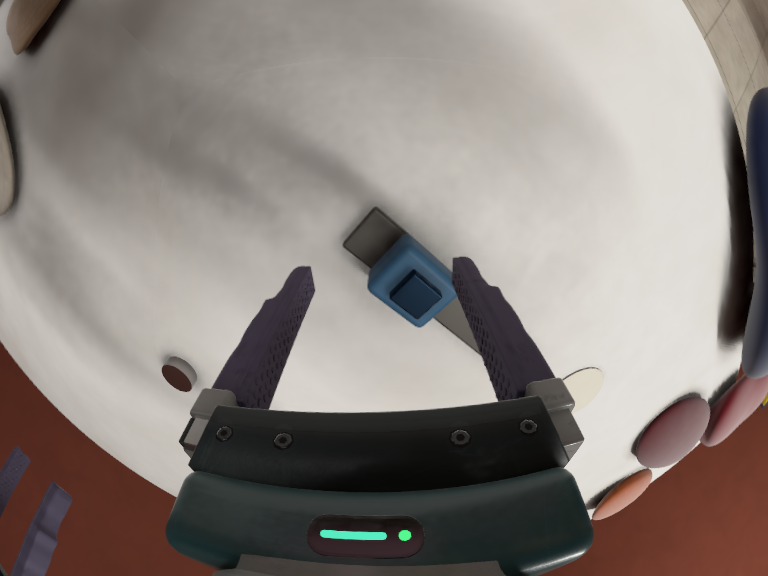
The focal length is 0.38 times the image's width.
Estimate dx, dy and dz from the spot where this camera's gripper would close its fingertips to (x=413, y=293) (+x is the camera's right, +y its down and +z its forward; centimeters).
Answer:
(2.2, 1.2, 4.4)

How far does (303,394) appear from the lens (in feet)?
1.138

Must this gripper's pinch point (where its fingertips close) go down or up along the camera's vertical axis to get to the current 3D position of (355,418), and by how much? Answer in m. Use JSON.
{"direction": "down", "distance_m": 0.036}

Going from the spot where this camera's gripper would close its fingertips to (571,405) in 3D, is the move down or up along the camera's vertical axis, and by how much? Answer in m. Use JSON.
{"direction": "down", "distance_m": 0.040}

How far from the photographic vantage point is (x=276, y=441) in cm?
5.4

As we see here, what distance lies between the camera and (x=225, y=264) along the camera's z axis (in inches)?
10.32

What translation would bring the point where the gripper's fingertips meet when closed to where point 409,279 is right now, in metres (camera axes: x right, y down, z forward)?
(0.019, 0.002, 0.039)

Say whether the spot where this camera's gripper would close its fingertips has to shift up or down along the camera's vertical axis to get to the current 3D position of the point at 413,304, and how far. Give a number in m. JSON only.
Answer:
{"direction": "down", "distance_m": 0.020}

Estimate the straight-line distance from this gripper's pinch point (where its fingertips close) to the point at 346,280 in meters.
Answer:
0.108

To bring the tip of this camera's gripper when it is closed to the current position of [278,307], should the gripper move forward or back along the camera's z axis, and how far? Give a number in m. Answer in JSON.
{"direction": "back", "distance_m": 0.044}

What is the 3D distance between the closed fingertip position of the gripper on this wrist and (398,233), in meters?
0.081

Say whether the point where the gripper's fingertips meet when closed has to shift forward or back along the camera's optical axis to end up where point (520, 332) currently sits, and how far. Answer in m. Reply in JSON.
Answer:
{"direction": "back", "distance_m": 0.071}

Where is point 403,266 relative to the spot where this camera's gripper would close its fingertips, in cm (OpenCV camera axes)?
(1.5, -0.8, 4.4)

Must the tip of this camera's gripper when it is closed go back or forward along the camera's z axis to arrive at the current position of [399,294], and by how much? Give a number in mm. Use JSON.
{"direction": "forward", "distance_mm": 44}

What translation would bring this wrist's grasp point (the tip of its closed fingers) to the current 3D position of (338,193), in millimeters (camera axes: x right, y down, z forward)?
(-36, -70, 65)

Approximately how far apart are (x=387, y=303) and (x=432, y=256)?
0.171 ft

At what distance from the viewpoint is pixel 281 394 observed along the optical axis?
0.348m

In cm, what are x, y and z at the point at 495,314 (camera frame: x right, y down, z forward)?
(4.3, 1.0, 10.8)

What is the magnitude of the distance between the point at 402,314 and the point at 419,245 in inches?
2.20

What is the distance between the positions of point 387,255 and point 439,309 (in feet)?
0.194
